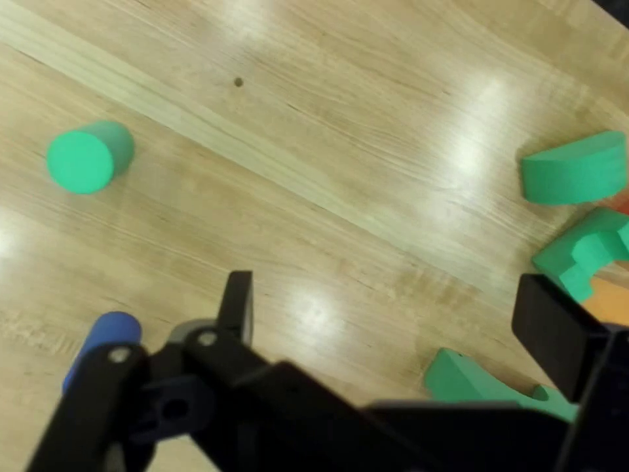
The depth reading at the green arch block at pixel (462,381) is 402 mm.
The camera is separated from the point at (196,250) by 377 mm.
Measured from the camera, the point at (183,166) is 355 mm away.
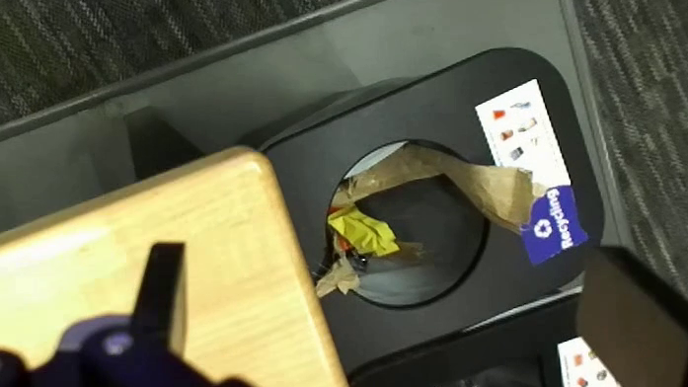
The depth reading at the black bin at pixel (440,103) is 826 mm.
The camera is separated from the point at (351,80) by 1362 mm.
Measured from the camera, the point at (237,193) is 298 mm away.
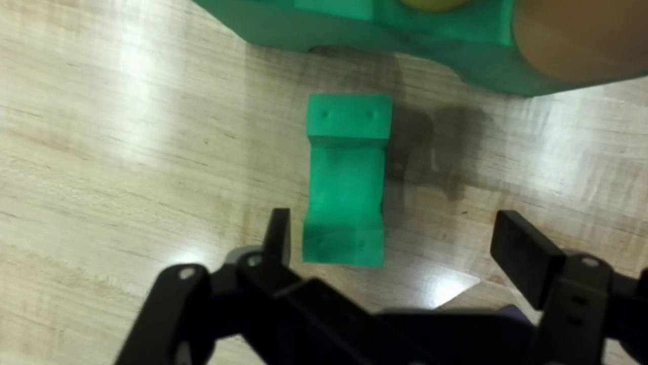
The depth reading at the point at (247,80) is 201 mm.
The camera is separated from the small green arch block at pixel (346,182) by 180 mm.
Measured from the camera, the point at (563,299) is 91 mm away.
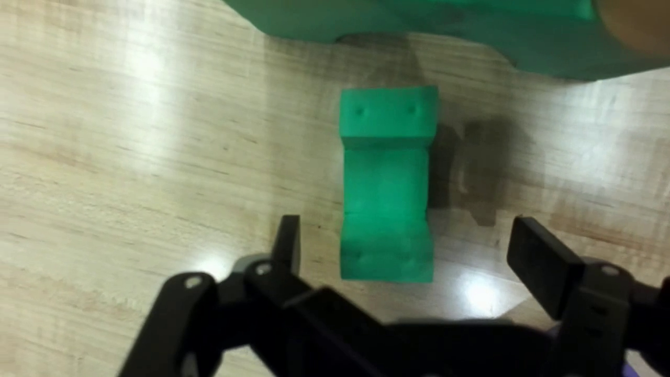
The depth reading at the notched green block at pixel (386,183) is 165 mm.
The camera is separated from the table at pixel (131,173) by 203 mm.
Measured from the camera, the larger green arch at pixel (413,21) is 123 mm away.
